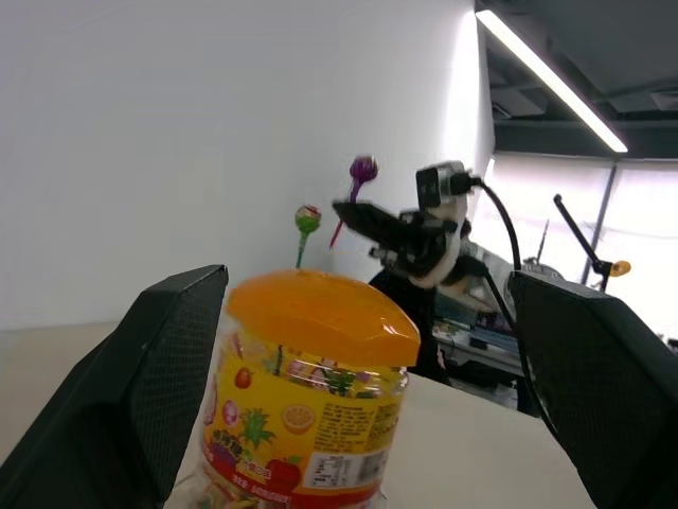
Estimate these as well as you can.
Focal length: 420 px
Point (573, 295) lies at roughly 3.0 inches from the camera.
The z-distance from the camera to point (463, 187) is 16.4 inches.
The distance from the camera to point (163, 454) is 2.7 inches.
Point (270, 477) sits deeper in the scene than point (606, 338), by 6.3 inches.
